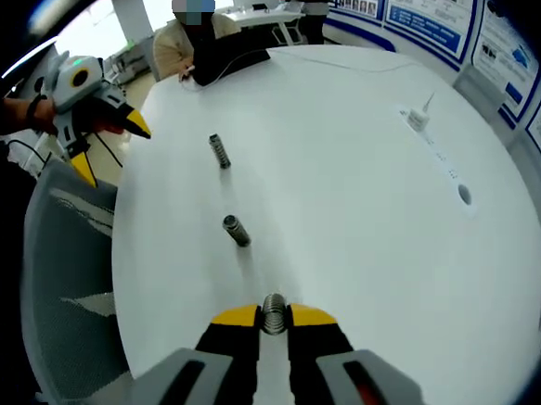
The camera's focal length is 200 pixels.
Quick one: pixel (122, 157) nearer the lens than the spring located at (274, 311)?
no
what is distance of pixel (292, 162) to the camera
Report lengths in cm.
26.8cm
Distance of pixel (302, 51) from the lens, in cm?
50.5cm
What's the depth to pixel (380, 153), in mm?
267mm
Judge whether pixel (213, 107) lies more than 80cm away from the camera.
no
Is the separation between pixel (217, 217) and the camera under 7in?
no
